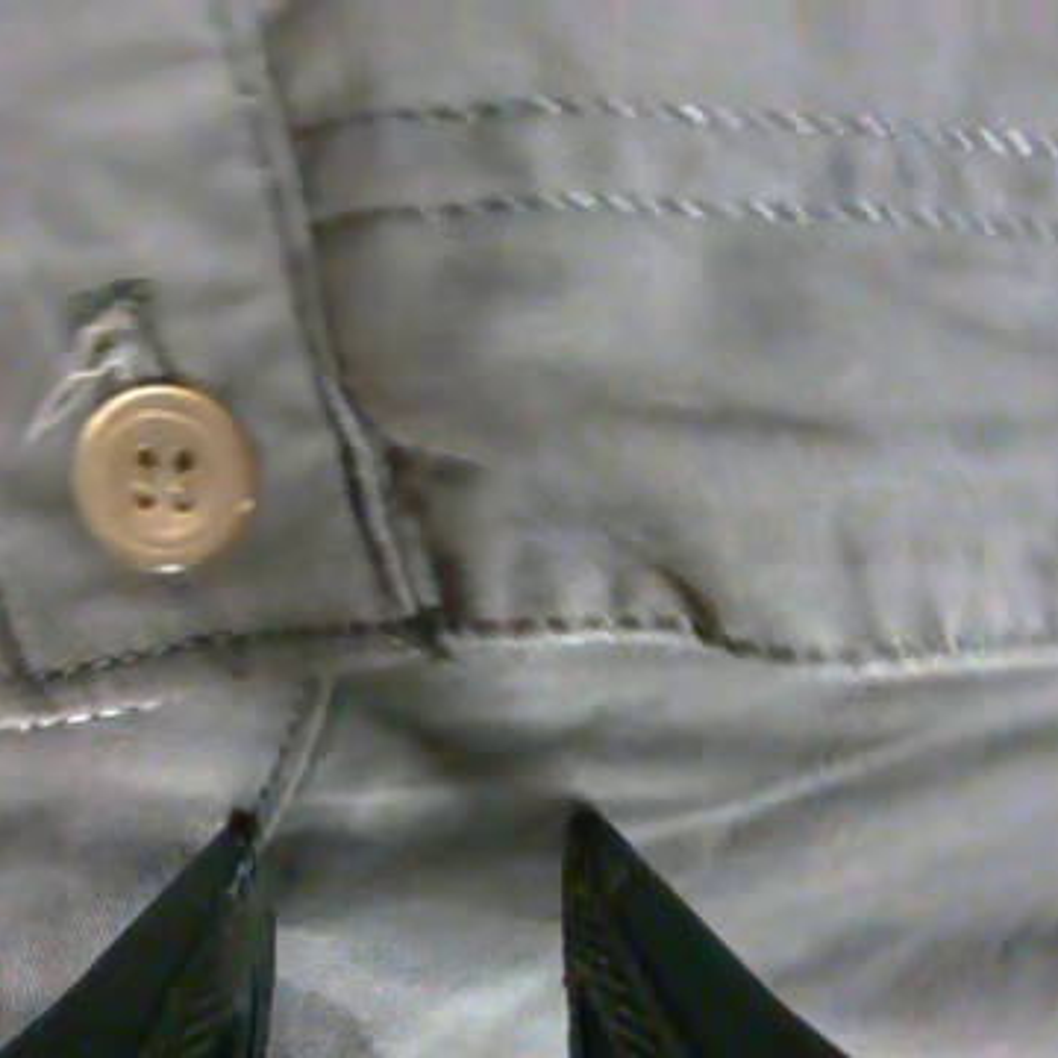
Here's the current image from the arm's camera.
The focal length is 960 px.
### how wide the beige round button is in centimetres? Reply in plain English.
My estimate is 1.8 centimetres.

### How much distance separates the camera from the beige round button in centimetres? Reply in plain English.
It's 9.2 centimetres away.

